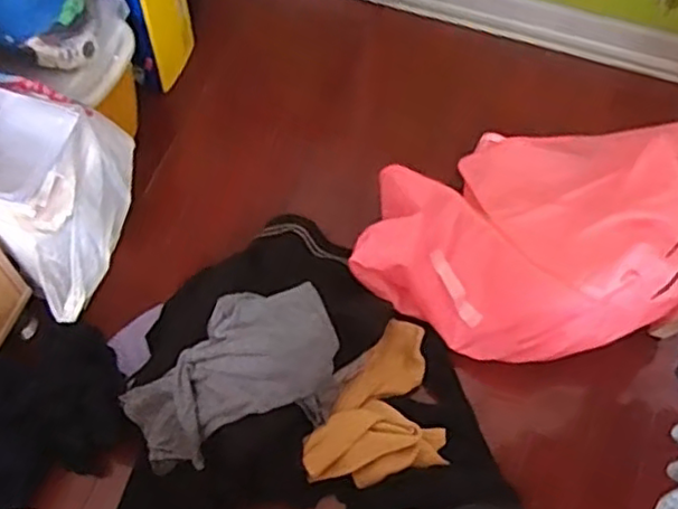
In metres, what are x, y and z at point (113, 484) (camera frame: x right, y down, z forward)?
(-0.400, 0.406, 1.166)

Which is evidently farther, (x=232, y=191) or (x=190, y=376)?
(x=232, y=191)

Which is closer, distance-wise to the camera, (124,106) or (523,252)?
(523,252)

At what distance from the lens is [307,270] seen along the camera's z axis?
4.277ft

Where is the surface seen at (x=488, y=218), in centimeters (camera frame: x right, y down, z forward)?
(26.0, -5.1, 131.2)

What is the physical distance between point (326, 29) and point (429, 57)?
0.24 metres

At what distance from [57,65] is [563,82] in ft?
3.55

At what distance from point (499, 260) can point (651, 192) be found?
10.18 inches

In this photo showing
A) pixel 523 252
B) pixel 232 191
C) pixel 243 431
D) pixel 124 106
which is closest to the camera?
pixel 243 431

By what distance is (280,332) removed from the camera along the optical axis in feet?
3.29

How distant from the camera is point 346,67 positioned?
5.623 ft

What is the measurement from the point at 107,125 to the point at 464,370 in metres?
0.81

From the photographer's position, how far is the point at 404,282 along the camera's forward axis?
1.23m

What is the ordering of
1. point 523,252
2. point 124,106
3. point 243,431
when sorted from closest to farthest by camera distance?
point 243,431 < point 523,252 < point 124,106

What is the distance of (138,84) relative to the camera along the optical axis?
60.17 inches

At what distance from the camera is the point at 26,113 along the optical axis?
1133 mm

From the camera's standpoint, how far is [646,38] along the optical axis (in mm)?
1642

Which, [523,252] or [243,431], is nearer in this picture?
[243,431]

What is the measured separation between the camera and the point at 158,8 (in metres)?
1.46

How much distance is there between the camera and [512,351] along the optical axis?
123.2cm

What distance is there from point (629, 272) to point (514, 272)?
17.6 centimetres

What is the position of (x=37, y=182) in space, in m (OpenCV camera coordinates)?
(-0.451, -0.100, 1.060)

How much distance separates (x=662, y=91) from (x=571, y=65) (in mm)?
202
